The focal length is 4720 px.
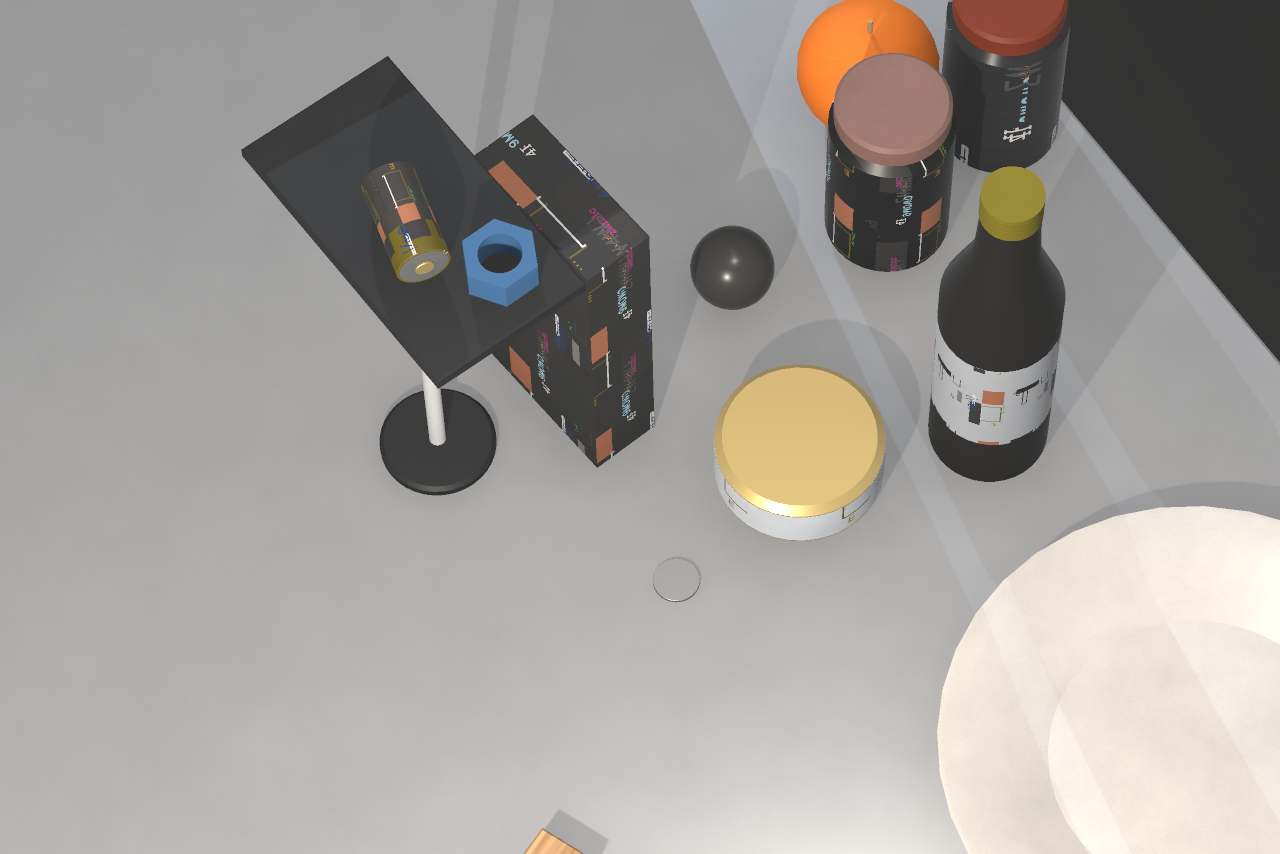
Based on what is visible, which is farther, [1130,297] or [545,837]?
[1130,297]

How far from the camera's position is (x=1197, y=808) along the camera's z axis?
2265mm

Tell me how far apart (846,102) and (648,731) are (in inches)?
12.73

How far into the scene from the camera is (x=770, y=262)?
2.378 m

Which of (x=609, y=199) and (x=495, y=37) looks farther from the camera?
(x=495, y=37)

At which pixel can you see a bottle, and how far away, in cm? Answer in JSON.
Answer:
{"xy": [997, 337], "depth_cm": 222.6}

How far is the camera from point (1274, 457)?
2357mm

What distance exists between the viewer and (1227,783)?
7.450 feet

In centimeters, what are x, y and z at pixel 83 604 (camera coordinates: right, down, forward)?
(-27.5, 8.8, 232.9)

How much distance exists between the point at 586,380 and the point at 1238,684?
0.350 meters

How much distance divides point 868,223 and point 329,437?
291 mm

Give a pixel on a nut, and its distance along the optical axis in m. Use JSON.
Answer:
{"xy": [494, 243], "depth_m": 2.146}

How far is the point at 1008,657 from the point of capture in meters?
2.292

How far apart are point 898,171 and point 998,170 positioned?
156 millimetres

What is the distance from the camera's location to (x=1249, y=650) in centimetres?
230.3

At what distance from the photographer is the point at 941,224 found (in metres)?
2.389

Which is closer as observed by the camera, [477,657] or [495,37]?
[477,657]

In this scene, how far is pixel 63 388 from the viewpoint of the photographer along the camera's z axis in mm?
2386

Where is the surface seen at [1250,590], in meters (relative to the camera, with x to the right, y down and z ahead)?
(0.299, 0.080, 2.312)
